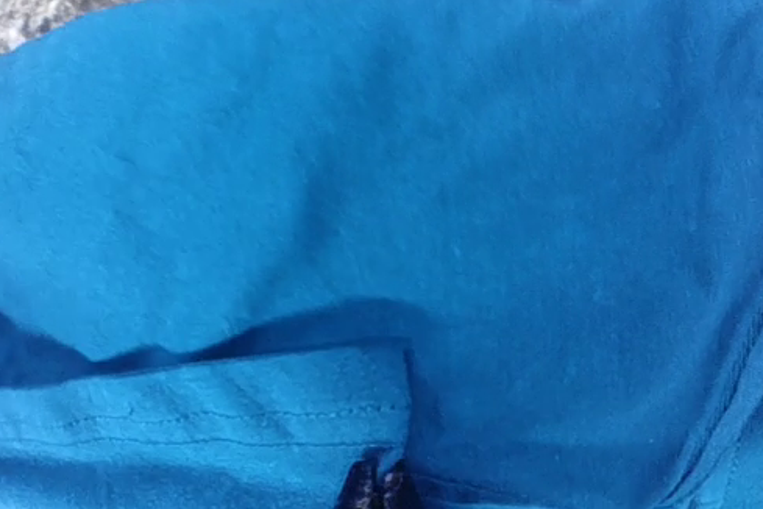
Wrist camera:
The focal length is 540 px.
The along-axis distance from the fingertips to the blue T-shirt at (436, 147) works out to 22 mm.
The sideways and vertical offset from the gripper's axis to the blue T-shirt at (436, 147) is 10 mm to the right and 58 mm up.
